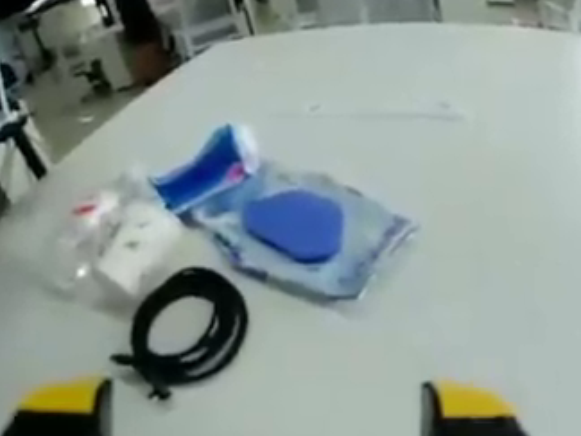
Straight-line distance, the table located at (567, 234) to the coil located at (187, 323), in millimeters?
352
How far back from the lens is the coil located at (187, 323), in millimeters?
297
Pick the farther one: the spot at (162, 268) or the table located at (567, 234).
spot at (162, 268)
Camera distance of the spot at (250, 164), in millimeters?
387
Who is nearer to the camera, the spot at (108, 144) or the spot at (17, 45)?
spot at (108, 144)
